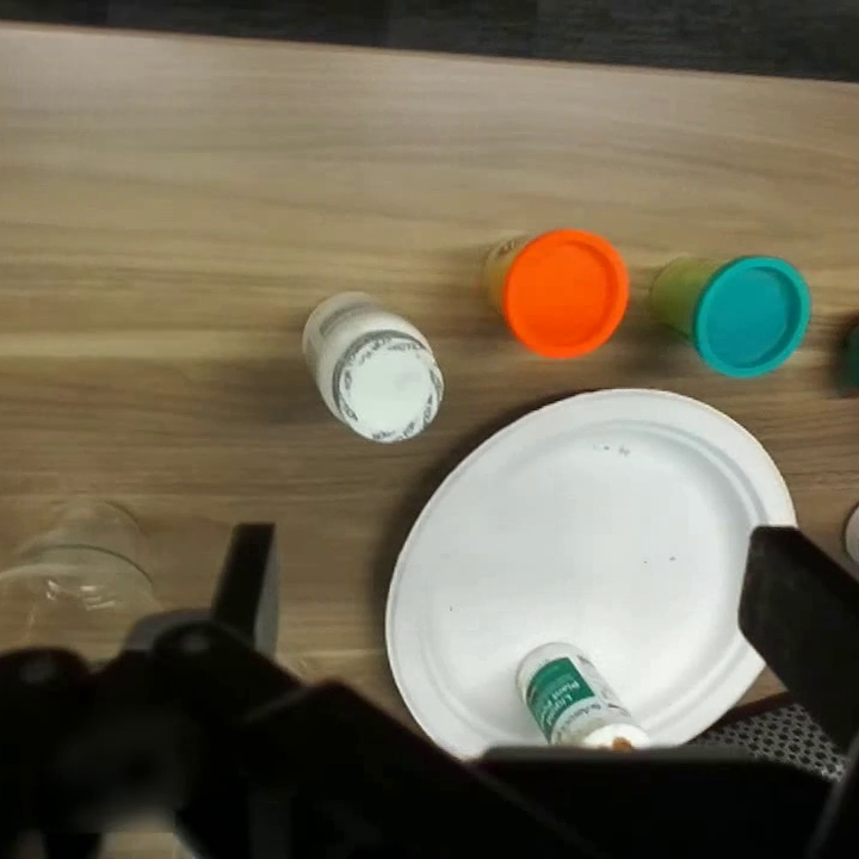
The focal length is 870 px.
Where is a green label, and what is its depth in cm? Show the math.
Position in the image: (560, 690)
Edge pixels: (532, 715), (579, 672)
Size in pixels = √((579 - 532)² + (715 - 672)²) = 64 px
Actual size ≈ 3.3 cm
Depth = focal length × actual size / size in pixels = 870 × 3.3 / 64 = 44.9 cm
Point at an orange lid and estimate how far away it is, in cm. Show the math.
Position in the image: (564, 282)
Edge pixels: (565, 229), (565, 357)
Size in pixels = 357 - 229 = 128 px
Actual size ≈ 5.1 cm
Depth = focal length × actual size / size in pixels = 870 × 5.1 / 128 = 34.7 cm
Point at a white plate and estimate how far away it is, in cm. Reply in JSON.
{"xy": [575, 547], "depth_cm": 45.0}
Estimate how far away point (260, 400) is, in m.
0.400
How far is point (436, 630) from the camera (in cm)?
44.7
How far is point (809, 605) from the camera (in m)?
0.137
